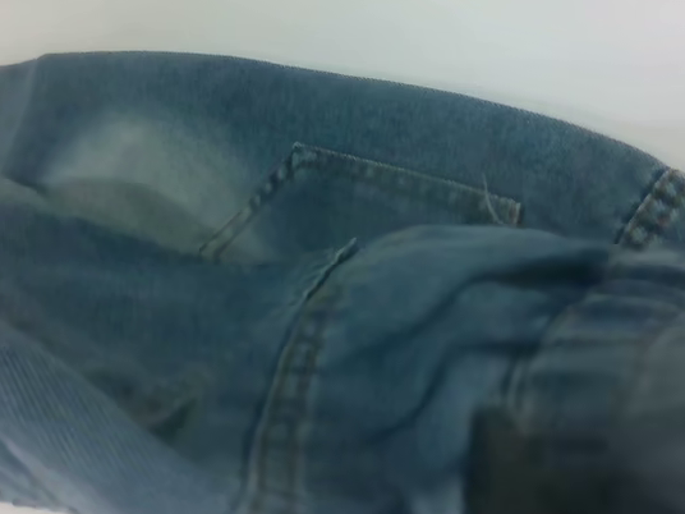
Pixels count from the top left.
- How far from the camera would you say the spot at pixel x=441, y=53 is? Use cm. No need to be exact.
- 35 cm
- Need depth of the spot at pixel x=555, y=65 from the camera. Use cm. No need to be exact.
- 32 cm
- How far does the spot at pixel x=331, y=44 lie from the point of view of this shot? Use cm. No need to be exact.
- 39 cm
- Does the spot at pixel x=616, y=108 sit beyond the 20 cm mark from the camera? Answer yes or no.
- yes
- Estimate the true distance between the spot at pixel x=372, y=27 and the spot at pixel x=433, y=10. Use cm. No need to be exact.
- 3 cm
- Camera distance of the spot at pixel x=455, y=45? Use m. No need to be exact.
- 0.35 m
